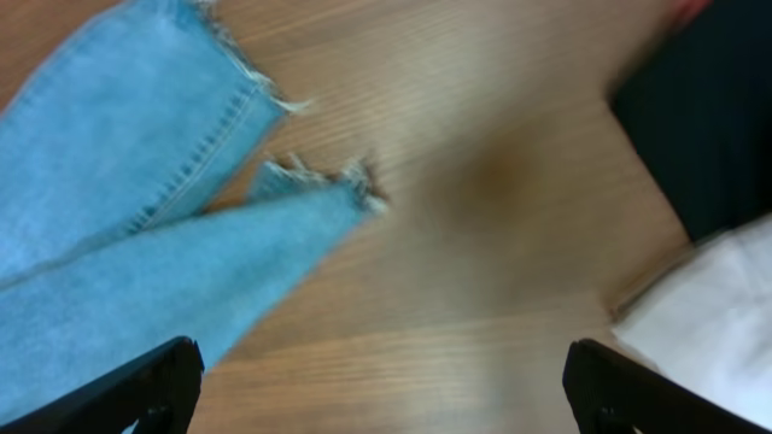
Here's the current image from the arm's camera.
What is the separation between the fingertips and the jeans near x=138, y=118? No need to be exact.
0.28 metres

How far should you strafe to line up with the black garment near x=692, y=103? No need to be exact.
right by 0.16 metres

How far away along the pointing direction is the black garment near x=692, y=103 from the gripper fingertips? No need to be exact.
0.14 metres

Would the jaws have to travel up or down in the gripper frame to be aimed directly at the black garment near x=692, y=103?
up

